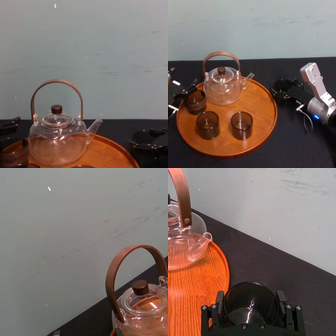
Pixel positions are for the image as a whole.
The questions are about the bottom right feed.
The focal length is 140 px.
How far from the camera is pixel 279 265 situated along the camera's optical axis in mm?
317

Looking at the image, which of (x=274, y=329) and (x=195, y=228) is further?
(x=195, y=228)

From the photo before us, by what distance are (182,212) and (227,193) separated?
0.23 m

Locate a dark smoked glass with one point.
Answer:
[251, 310]

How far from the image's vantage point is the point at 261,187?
0.34 m

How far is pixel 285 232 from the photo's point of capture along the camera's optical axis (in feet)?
1.15

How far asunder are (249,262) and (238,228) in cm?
16.2

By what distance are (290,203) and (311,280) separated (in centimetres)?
17.5

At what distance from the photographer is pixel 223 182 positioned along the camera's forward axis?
1.293ft

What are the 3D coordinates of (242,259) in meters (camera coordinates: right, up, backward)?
(-0.020, -0.018, -0.312)

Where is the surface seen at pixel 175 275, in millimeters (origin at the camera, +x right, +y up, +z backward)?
(-137, -42, -238)

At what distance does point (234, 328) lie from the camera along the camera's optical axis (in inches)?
4.71

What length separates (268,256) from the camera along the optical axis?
0.34 metres

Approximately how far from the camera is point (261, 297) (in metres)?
0.19

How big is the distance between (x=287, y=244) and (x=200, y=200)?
340 mm

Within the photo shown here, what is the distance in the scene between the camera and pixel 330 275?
12.43 inches

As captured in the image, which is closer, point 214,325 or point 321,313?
point 214,325

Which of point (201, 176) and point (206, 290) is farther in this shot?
point (201, 176)
